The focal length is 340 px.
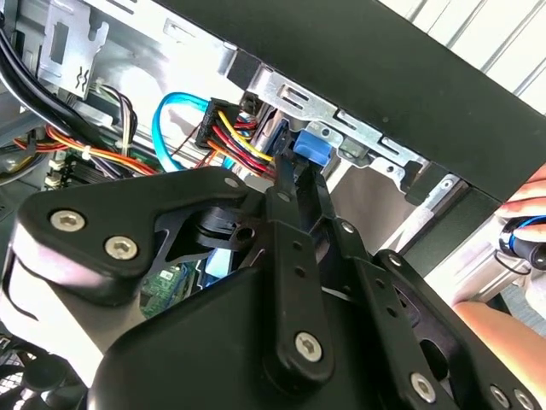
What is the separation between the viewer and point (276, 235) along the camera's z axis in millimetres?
93

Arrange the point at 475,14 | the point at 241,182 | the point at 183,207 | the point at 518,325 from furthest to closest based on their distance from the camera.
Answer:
the point at 518,325, the point at 475,14, the point at 241,182, the point at 183,207

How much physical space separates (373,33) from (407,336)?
9.6 centimetres

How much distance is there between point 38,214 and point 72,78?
210 millimetres

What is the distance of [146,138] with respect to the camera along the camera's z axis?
1.041ft

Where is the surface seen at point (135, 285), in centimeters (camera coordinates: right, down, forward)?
(-2.8, 1.7, 6.9)

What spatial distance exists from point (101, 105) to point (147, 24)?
0.211m

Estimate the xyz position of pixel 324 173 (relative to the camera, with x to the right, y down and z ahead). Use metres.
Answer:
(0.026, -0.015, 0.168)

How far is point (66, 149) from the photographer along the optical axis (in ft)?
1.018

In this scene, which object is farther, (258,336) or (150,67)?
(150,67)

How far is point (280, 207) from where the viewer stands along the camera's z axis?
4.39 inches

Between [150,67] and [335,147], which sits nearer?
[335,147]

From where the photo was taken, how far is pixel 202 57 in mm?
124

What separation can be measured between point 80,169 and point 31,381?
0.213 m

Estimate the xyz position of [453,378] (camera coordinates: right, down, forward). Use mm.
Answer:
(48, 46, 88)

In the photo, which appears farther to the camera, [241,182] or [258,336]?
[241,182]

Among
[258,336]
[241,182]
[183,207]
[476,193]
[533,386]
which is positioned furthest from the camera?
[533,386]

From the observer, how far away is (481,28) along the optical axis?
0.889 feet

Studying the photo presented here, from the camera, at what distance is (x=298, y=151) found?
0.151 meters

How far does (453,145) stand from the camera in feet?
0.438

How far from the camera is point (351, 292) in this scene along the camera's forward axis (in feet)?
0.316

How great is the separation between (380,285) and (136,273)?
0.213ft

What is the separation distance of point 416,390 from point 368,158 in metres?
0.108
